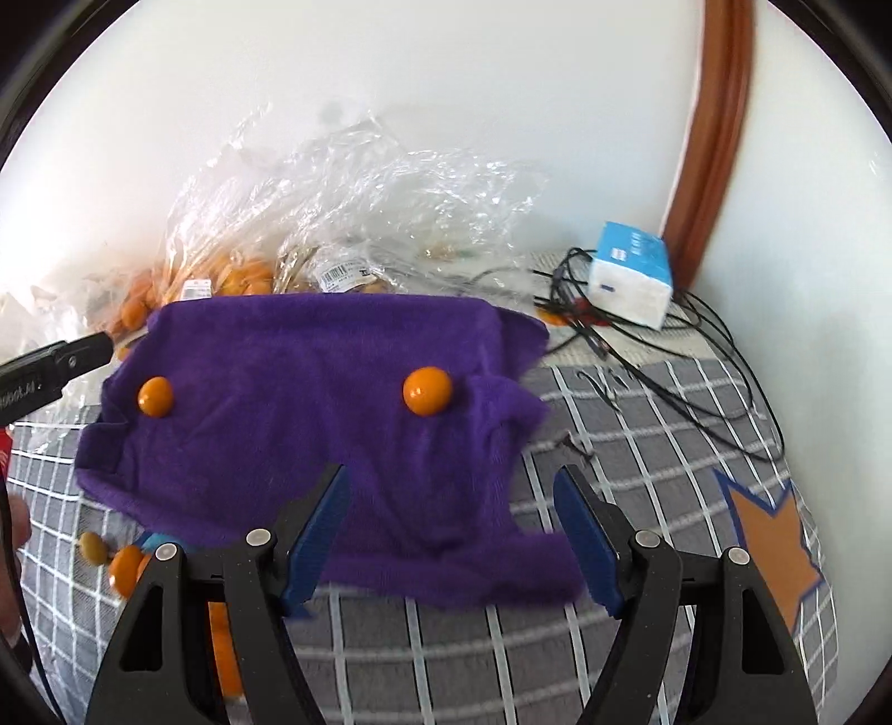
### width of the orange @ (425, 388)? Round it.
The orange @ (425, 388) measures 3 cm across.

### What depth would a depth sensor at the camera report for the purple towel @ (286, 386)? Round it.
Judging by eye, the purple towel @ (286, 386) is 24 cm from the camera.

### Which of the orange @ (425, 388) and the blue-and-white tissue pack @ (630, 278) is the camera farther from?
Of the two, the orange @ (425, 388) and the blue-and-white tissue pack @ (630, 278), the farther is the blue-and-white tissue pack.

